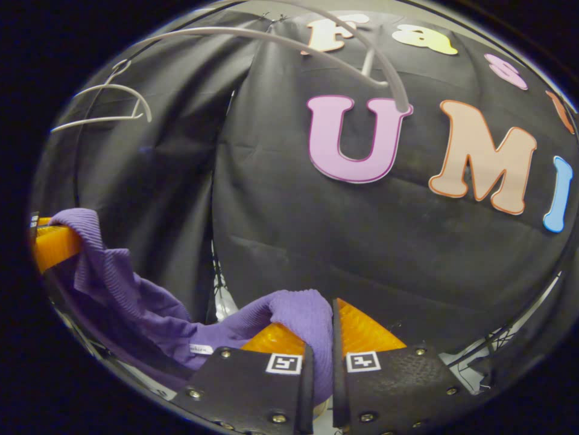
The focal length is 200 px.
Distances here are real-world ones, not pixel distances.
how far away is the point at (210, 215) from the point at (367, 194) approximately 0.588 m
how far away is the point at (412, 166) from the point at (454, 231) approximately 0.249 m
how far away is the point at (357, 199) from the point at (177, 133) approximately 0.652 m
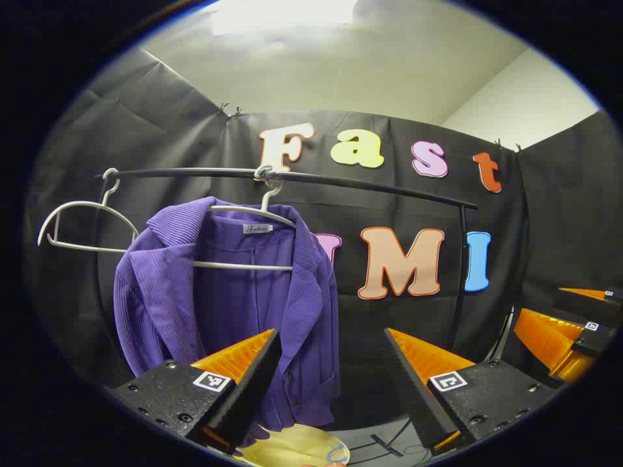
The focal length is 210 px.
how far away is the point at (439, 164) from the point at (405, 100) approximately 1.345 m
how far away is the point at (391, 327) from the point at (472, 303) approximately 0.355 m
how far away is the point at (155, 213) from the point at (299, 233) approximately 0.574 m
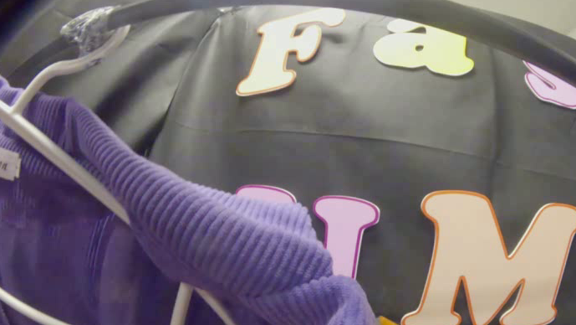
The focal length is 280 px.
how far away is the point at (549, 260) from the point at (196, 141) approximately 0.891 m
how far away is the point at (288, 111) from the point at (155, 184) approximately 0.527 m
how far away is the point at (425, 118) from the point at (561, 187) approximately 0.338 m
